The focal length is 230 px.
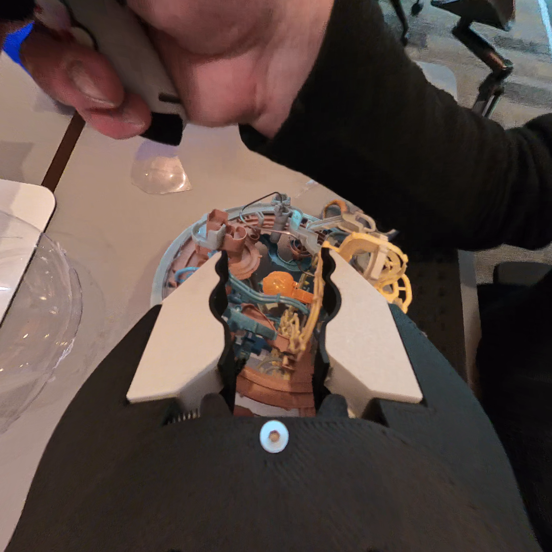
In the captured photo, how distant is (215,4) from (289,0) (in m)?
0.035

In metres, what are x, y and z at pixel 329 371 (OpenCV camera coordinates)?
(0.016, 0.029, 0.070)

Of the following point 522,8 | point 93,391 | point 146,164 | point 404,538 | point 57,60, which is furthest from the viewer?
point 522,8

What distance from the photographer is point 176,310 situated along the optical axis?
0.088 metres

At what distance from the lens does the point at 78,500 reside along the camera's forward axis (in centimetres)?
4.1

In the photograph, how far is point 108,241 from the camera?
294 millimetres

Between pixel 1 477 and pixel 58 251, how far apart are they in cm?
23.3

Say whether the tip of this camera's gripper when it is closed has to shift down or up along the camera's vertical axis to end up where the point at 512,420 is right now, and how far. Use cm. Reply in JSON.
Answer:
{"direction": "down", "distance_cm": 15.8}

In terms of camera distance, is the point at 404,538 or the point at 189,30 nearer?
the point at 404,538

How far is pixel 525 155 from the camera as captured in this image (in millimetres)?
215

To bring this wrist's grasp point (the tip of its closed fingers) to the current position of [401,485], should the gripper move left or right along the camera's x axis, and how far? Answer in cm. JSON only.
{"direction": "right", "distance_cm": 2.3}

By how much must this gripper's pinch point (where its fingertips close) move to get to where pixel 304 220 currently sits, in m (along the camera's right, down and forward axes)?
(0.024, -0.031, 0.041)

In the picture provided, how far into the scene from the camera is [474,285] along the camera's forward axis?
0.316m

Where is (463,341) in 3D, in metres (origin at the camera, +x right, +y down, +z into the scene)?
(0.216, 0.075, 0.268)

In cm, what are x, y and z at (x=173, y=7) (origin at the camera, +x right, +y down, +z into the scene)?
(-3.4, -9.0, 7.7)

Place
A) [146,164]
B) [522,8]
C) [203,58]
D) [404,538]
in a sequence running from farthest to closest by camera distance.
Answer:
[522,8] → [146,164] → [203,58] → [404,538]

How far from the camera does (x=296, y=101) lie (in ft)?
0.378

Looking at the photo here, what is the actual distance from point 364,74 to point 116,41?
10.7 cm

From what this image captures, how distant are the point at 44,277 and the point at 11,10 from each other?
31.0 cm

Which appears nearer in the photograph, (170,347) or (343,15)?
(170,347)

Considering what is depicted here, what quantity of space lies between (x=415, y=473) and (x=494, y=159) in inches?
10.36

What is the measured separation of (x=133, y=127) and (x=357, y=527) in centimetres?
15.7

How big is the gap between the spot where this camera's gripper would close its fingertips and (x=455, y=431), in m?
0.118

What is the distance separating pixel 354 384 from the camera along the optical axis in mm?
64

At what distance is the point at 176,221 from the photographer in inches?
12.12

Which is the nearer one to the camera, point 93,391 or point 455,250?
point 93,391

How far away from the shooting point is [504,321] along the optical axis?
271mm
